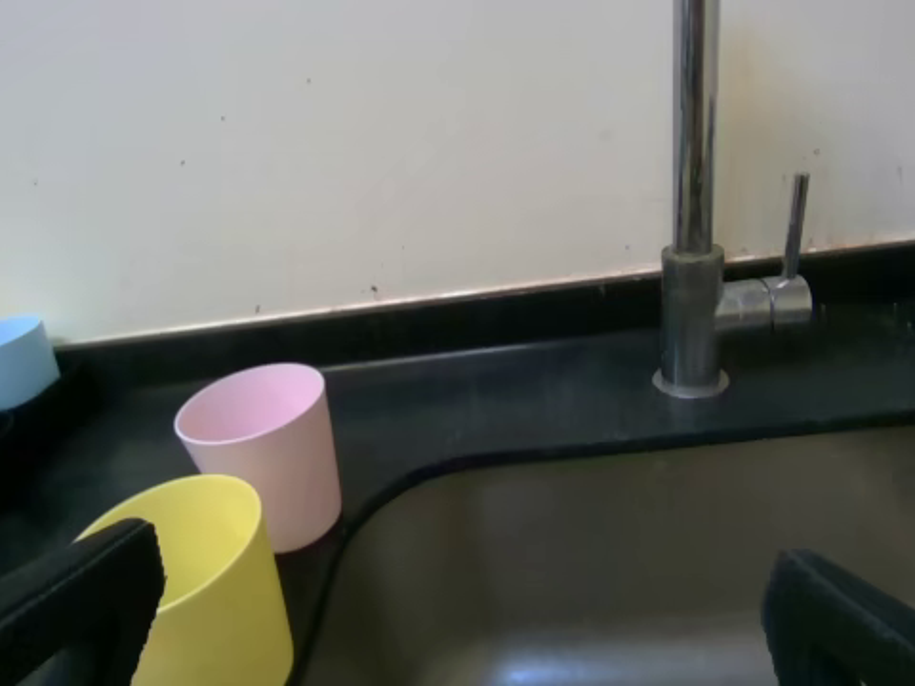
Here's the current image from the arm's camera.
**Question:** How far sideways must you move the gripper to be aligned with the faucet?
**Answer:** Right by 5.2 inches

**Question:** In the direction the gripper is pointing, how far off is the pale pink cup?
**Answer:** 6.9 inches

**Question:** how far ahead of the gripper tips is the faucet along its axis
**Answer:** 11.5 inches

**Question:** How big is the sideways gap from the hand to the pale pink cup, and which way?
**Answer:** Left by 4.0 inches

